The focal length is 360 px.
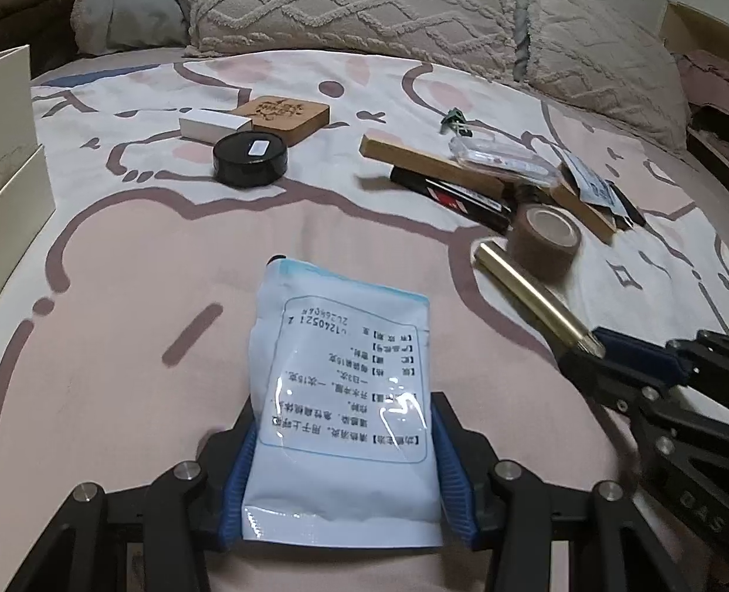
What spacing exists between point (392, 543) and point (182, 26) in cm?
84.4

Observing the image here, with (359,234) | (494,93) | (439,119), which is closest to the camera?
(359,234)

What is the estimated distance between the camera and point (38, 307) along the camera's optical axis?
0.385 feet

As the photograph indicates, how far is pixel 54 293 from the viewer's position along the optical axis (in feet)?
0.410

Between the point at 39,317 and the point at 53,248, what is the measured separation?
0.184 feet

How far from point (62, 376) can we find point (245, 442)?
87 millimetres

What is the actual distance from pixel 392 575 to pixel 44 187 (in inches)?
10.60

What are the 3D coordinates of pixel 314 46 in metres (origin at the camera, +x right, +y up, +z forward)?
(-0.084, 0.461, 0.544)

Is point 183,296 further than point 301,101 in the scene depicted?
No

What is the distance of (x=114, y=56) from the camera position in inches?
18.86

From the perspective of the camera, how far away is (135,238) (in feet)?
0.522

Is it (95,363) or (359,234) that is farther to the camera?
(359,234)

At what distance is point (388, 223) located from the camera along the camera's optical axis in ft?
0.624

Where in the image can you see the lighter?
(530, 295)

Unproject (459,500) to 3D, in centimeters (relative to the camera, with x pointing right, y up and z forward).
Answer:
(2.4, -4.9, 7.5)

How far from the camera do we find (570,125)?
0.385 meters

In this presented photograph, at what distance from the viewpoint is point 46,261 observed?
138 mm

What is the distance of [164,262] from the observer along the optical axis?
0.151 m
